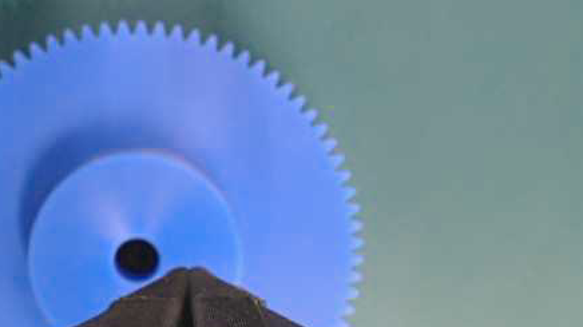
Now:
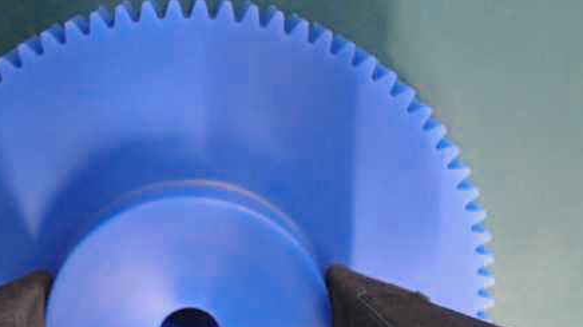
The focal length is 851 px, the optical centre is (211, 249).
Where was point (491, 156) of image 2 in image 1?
[357, 140]
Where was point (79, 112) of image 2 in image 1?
[55, 98]
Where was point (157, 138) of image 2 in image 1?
[110, 114]
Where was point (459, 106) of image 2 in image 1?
[330, 102]
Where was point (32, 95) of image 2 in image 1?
[21, 86]
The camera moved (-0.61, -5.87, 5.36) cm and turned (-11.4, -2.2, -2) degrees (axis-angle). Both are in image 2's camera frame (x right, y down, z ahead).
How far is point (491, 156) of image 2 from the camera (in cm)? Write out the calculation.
In image 1: (357, 140)
Lens distortion: small
Without the rotation = (357, 140) rotated by (11.4, 2.2, 2) degrees = (406, -34)
Shift in y = -34 - 156 = -190 px
Pixels from centre = -34 - 249 = -283 px
Depth = (focal length * move down - pixels from centre * move ahead) / shift = (851 * (-5.87) - (-283) * 5.36) / (-190) = (-4995.37 - (-1516.88)) / (-190) = -3478.49 / (-190) = 18.3 cm
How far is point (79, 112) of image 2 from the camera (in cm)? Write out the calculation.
In image 1: (55, 98)
Lens distortion: small
Without the rotation = (55, 98) rotated by (11.4, 2.2, 2) degrees = (89, -89)
Shift in y = -89 - 112 = -201 px
Pixels from centre = -89 - 249 = -338 px
Depth = (focal length * move down - pixels from centre * move ahead) / shift = (851 * (-5.87) - (-338) * 5.36) / (-201) = (-4995.37 - (-1811.68)) / (-201) = -3183.69 / (-201) = 15.8 cm
